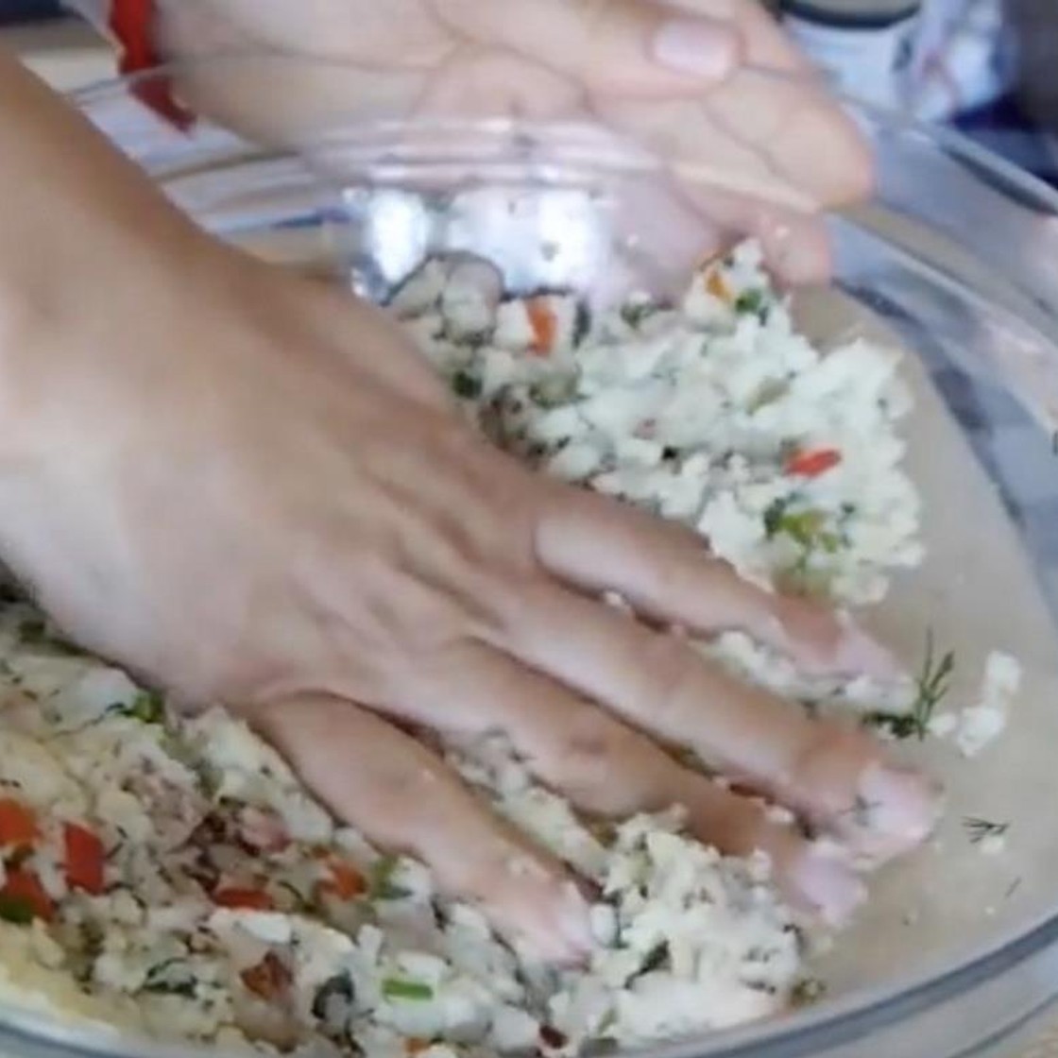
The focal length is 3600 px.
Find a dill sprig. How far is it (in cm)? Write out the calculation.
Location: (923, 696)
Edge pixels: (897, 738), (947, 651)
Size in the image = √((947 - 897)² + (738 - 651)²) = 100 px
Real size ≈ 1.9 cm
Depth = focal length × real size / size in the image = 3600 × 1.9 / 100 = 68.4 cm
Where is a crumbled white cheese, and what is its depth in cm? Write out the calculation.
Location: (989, 704)
Edge pixels: (966, 755), (1012, 656)
Size in the image = √((1012 - 966)² + (755 - 656)²) = 109 px
Real size ≈ 2.1 cm
Depth = focal length × real size / size in the image = 3600 × 2.1 / 109 = 69.4 cm
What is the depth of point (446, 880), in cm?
64.4
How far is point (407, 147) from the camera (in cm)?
80.0
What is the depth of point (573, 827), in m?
0.656
